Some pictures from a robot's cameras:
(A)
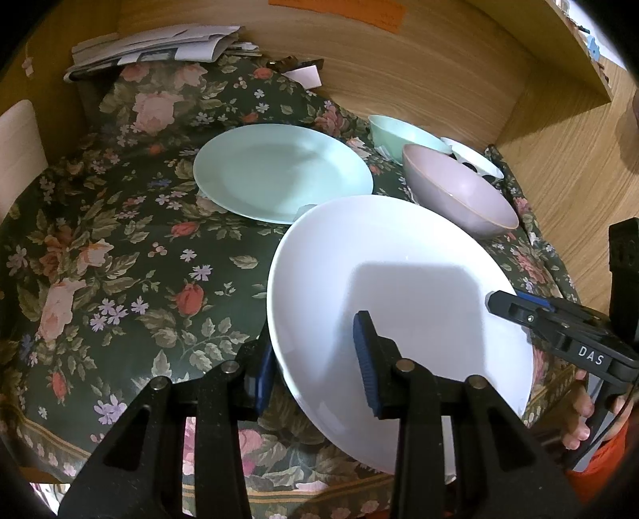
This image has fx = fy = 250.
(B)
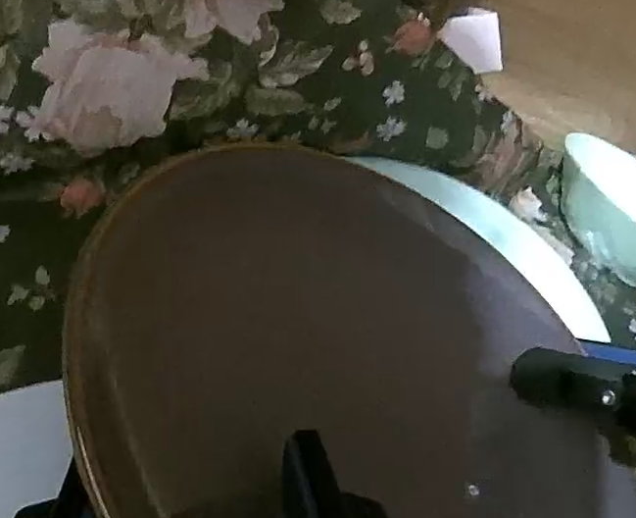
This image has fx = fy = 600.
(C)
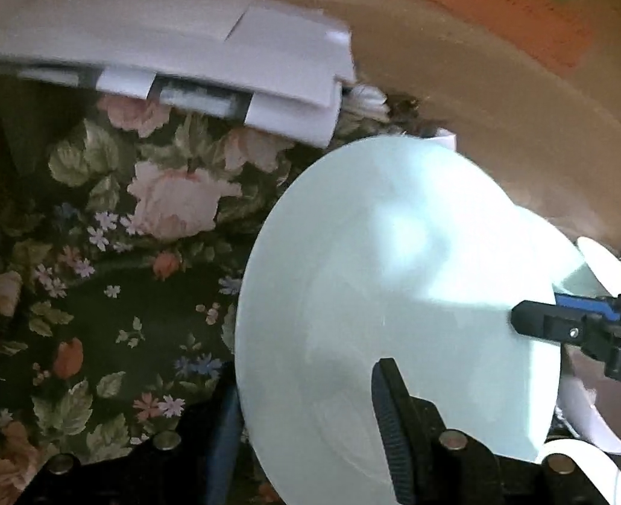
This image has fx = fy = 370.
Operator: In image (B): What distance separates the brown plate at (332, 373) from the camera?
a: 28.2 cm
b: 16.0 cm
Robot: b
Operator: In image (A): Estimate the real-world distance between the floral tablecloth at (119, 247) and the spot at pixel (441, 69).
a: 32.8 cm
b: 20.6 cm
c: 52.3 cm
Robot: c
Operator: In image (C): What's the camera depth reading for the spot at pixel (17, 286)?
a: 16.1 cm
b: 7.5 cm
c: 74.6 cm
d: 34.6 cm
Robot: a
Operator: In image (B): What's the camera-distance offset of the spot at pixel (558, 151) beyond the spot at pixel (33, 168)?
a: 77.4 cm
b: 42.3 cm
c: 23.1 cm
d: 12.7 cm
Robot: c
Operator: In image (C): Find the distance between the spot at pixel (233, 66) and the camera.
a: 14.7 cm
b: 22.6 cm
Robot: a
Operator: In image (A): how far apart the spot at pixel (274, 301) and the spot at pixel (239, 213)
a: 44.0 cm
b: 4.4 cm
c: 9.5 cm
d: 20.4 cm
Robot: c
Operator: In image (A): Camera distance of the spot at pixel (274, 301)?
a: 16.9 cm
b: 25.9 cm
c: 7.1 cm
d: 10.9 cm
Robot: d
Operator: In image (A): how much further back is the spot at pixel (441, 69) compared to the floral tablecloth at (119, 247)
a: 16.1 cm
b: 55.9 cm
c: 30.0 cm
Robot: a
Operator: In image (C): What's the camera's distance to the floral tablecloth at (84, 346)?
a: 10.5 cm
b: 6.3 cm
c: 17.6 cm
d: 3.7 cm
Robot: c
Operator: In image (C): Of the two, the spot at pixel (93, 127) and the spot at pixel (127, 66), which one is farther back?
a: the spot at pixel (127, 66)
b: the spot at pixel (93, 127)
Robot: b
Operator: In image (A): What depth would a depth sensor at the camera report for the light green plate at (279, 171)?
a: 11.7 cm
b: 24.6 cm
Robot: b
